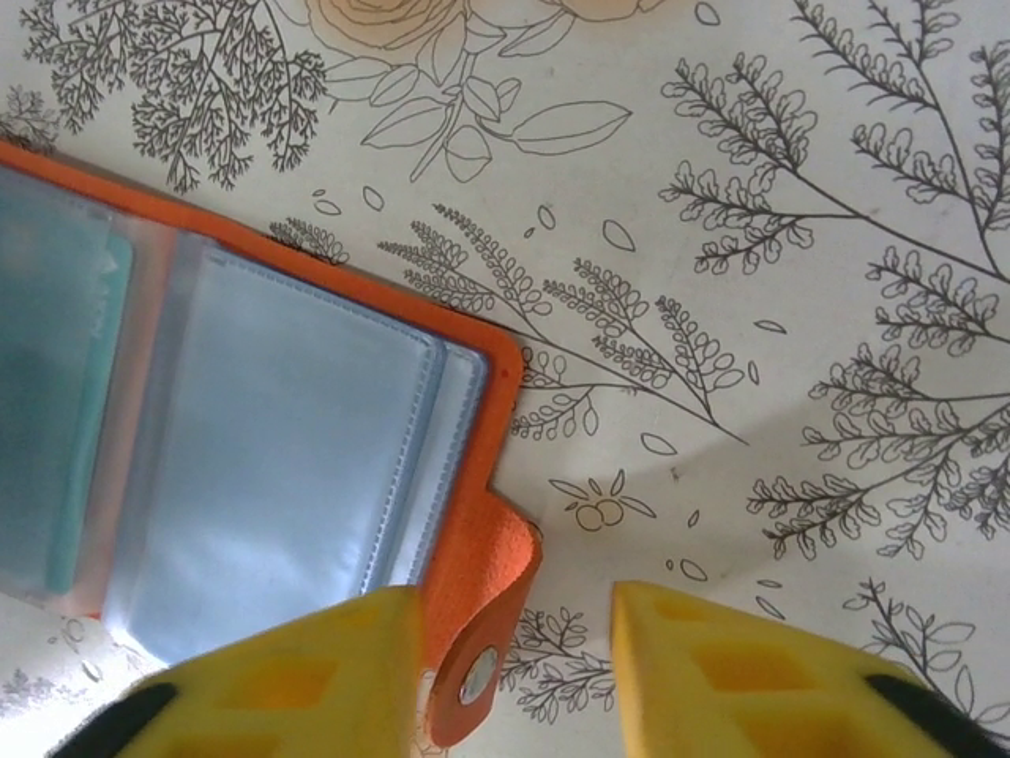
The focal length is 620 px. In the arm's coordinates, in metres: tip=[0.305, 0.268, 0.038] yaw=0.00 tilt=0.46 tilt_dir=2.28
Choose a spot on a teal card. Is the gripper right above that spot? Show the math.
Teal card: at (46, 397)
Spot straight below the gripper: (556, 553)
Gap right in the image ≈ -0.111 m
Gap up in the image ≈ 0.030 m
Image right, in the arm's axes = (cos(yaw), sin(yaw)) = (cos(0.00), sin(0.00)) = (1.000, 0.000)
Image up, in the arm's axes = (-sin(yaw), cos(yaw)) = (0.000, 1.000)
Move = gap right · image right + gap up · image up = -0.111 · (1.000, 0.000) + 0.030 · (0.000, 1.000) = (-0.111, 0.030) m
New position = tip + move = (0.305, 0.268) + (-0.111, 0.030) = (0.194, 0.298) m
Length of the move = √((-0.111)² + 0.030²) = 0.115 m
Lined up (within 0.02 m)? 0.115 ≥ 0.02, so no
